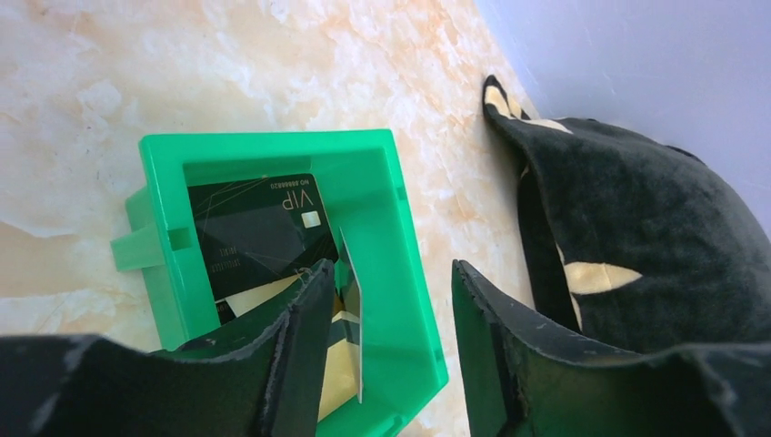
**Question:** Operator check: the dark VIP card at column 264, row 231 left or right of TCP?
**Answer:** left

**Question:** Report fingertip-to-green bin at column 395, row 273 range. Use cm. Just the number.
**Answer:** 6.5

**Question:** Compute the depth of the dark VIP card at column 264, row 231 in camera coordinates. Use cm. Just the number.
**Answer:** 19.9

